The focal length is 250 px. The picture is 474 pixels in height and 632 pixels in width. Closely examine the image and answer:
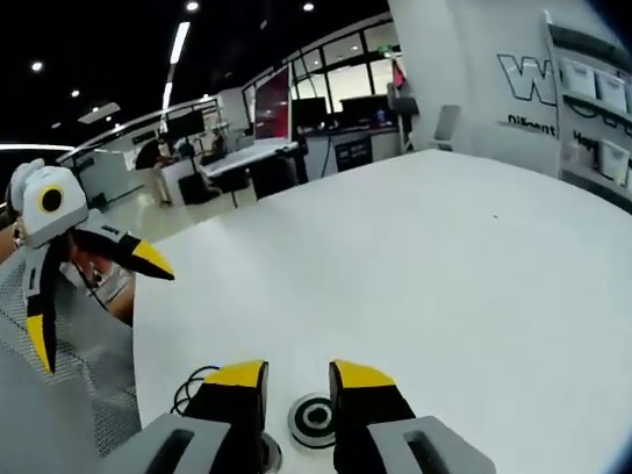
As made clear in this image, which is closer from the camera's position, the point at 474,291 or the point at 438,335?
the point at 438,335

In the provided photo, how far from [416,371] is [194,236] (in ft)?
1.555

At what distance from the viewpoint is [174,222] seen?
8.802 feet

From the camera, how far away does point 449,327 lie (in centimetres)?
20.2

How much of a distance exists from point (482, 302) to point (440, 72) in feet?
7.831

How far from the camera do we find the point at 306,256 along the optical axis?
353 mm

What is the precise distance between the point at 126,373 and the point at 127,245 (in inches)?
5.96

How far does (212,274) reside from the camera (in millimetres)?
338

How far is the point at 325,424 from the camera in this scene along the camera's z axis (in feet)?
0.413

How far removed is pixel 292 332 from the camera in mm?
229

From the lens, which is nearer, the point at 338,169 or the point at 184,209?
the point at 338,169

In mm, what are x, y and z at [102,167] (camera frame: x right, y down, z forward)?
(-4287, -1456, 3441)

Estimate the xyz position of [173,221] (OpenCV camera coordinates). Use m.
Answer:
(-1.785, -0.206, 2.721)

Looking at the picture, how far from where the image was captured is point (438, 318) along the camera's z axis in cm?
21.4

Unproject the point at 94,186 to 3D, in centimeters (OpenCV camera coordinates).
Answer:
(-446.3, -107.6, 340.2)

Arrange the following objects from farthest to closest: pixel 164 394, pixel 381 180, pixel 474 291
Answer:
pixel 381 180 → pixel 474 291 → pixel 164 394

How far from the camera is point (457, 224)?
0.372 metres

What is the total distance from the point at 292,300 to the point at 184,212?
3304 millimetres

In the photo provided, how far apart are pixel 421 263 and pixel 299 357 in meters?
0.194

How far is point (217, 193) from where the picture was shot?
134.38 inches

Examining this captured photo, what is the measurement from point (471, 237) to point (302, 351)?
0.995ft

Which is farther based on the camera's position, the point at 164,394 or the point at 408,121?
the point at 408,121

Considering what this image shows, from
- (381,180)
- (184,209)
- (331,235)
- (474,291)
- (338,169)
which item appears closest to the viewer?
(474,291)
